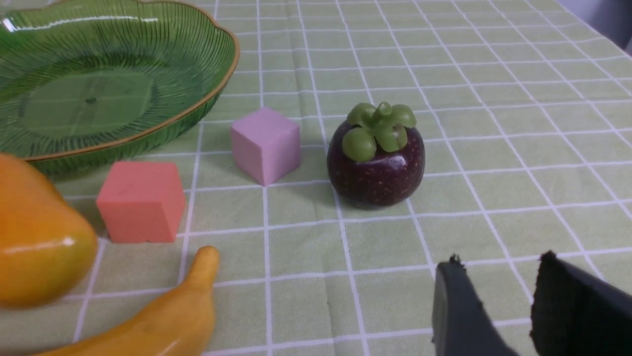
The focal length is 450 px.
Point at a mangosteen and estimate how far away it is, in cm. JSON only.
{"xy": [376, 154], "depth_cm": 26.3}
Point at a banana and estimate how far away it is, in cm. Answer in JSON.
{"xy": [170, 329], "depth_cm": 19.2}
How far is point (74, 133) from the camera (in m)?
0.343
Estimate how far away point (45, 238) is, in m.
0.205
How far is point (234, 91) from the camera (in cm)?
39.4
